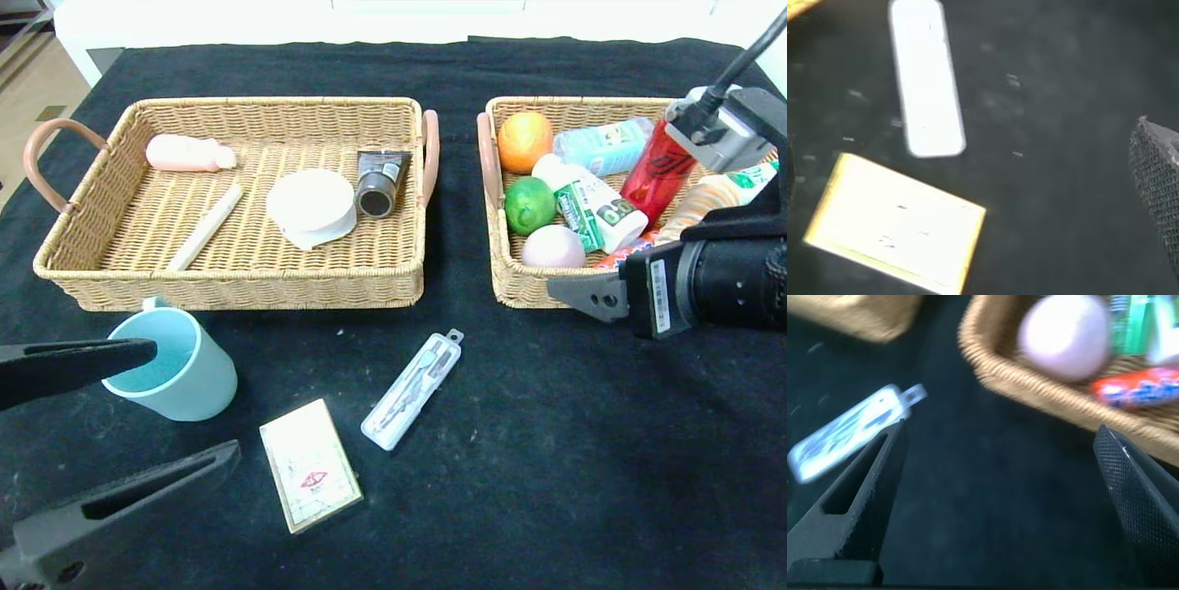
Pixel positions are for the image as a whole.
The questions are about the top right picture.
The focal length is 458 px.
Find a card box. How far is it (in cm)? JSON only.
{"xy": [896, 242], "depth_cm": 28.0}
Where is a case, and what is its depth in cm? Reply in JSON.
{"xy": [925, 75], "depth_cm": 33.2}
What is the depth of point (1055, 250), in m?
0.319
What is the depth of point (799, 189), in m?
0.294
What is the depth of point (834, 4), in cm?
34.5
